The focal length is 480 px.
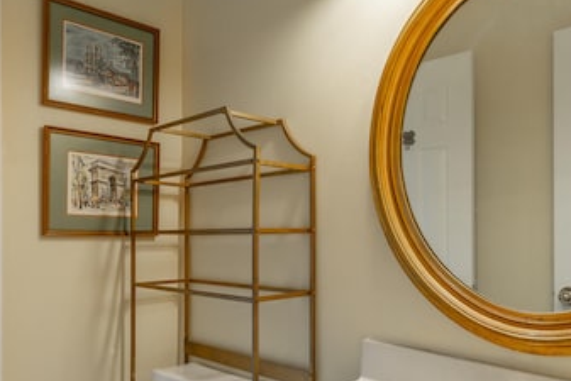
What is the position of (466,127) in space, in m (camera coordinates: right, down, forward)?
(0.41, -0.14, 1.21)

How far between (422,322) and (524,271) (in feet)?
0.85

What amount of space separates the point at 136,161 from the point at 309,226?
28.1 inches

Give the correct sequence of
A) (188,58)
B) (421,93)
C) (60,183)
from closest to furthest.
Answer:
(421,93) < (60,183) < (188,58)

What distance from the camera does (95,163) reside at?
5.26 ft

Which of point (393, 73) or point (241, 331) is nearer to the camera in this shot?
point (393, 73)

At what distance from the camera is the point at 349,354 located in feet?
4.39

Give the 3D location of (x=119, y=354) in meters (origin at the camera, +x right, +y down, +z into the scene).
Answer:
(-0.60, 0.59, 1.62)

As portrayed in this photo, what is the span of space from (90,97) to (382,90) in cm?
97

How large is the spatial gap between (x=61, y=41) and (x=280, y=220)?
929 millimetres

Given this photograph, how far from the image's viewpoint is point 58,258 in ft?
4.89

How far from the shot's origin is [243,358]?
1.57 metres

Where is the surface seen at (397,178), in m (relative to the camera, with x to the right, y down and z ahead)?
(0.27, -0.02, 1.27)

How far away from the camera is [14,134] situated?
4.64ft

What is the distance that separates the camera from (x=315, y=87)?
4.84 feet

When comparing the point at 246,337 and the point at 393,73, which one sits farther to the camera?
the point at 246,337

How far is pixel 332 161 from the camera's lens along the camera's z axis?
1.42 meters

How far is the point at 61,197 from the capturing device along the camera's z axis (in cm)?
150

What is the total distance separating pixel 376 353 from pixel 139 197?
98cm

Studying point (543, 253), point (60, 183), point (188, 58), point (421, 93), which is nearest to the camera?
point (543, 253)

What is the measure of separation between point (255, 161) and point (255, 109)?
378 millimetres

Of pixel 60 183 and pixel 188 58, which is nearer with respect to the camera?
pixel 60 183

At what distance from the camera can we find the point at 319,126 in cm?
146
